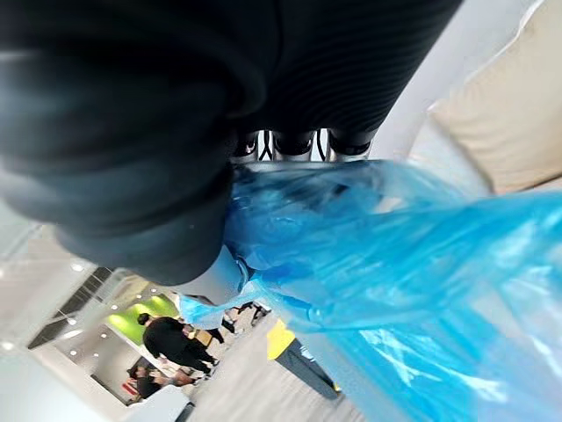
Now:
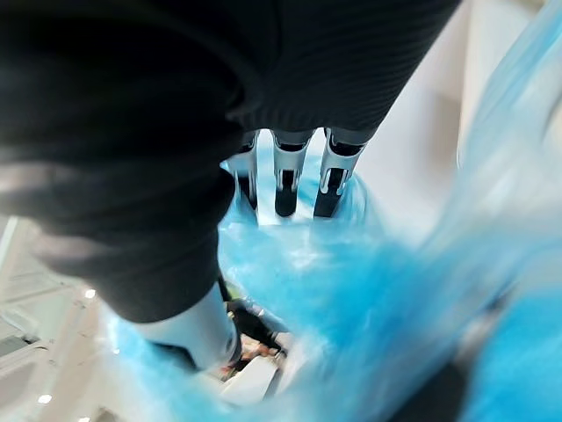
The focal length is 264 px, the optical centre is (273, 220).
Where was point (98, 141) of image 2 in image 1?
on the gripper
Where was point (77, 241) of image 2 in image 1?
moved
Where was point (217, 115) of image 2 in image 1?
on the gripper
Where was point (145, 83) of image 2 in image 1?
on the gripper
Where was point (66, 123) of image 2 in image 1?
on the gripper
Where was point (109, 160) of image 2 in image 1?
on the gripper
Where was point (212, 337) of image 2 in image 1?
on the gripper
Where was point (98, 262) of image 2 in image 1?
on the gripper
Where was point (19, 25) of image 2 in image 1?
on the gripper
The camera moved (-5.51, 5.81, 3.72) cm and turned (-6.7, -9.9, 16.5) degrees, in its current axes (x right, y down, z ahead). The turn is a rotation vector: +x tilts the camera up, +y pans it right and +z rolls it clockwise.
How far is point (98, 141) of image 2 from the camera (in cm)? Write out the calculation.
In image 1: it moves with the camera, so can't triangulate
Depth by eye ≈ 4.5 cm
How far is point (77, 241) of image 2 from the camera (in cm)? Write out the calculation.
In image 1: it moved, so can't triangulate
Depth by eye ≈ 6.1 cm
